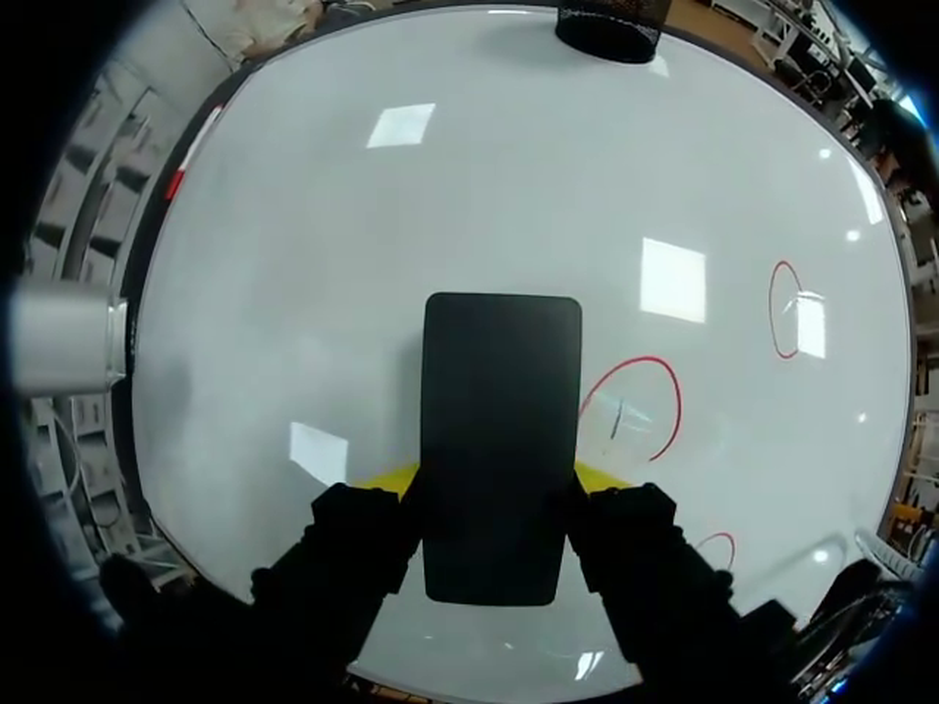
What is the distance between the camera and the black eraser?
The distance from the camera to the black eraser is 89 millimetres.

How wide does the black eraser measure?
To grasp the black eraser, the gripper must open about 47 millimetres.

